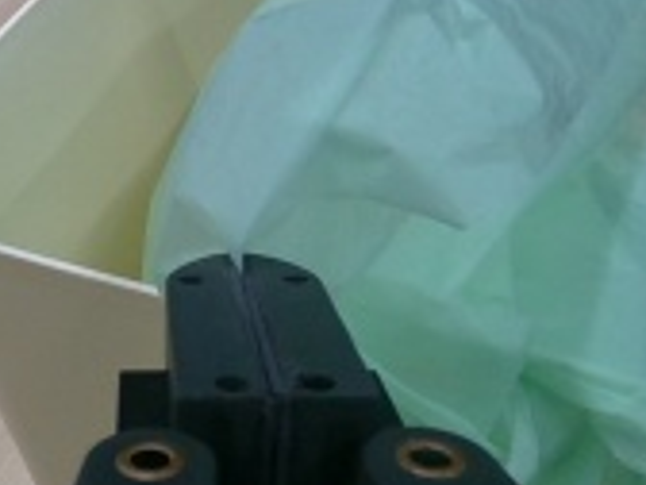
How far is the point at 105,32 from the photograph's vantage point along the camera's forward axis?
25.9cm

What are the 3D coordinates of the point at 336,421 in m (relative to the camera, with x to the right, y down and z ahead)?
(0.001, 0.017, 0.080)

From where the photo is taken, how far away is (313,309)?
98 mm

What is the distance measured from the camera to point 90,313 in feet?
0.531

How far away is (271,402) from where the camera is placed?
79 mm

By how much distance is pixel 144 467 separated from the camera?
7.0 cm

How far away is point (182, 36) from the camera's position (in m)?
0.286

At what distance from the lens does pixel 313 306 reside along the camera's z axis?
0.099m

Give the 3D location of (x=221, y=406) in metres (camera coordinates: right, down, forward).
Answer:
(-0.010, 0.015, 0.078)

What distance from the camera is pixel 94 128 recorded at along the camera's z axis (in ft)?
0.860

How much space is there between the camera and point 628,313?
14.1 centimetres
